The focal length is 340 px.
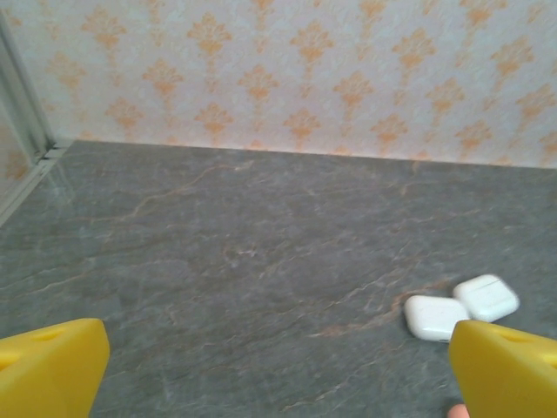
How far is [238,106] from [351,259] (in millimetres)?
298

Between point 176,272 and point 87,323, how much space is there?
0.29m

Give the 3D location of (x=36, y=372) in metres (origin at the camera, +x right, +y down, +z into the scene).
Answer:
(-0.047, 0.032, 0.068)

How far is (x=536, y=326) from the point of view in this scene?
342 millimetres

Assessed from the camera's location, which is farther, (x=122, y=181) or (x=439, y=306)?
(x=122, y=181)

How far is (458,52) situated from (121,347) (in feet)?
1.82

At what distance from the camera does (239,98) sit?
526 mm

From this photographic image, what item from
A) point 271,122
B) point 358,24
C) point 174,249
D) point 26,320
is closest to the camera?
point 26,320

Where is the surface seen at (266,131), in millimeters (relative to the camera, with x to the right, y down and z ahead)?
(-12, -129, 560)

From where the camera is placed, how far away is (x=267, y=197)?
0.47m

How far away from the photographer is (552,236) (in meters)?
0.44

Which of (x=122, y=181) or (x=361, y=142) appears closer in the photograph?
(x=122, y=181)

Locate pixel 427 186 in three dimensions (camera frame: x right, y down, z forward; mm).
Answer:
(229, -34, 508)

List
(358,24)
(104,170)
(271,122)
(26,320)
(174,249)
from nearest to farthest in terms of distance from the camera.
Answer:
(26,320) < (174,249) < (358,24) < (104,170) < (271,122)

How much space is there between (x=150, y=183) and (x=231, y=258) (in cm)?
17.9

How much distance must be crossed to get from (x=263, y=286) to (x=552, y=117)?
21.24 inches

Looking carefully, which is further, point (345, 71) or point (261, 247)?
point (345, 71)

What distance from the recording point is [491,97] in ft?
1.70

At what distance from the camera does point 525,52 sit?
47.8 centimetres

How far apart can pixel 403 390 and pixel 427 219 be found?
23.6 centimetres

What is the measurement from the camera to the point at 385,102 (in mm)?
527

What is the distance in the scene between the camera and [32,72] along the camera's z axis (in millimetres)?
506

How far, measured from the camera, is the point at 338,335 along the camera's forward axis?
323mm
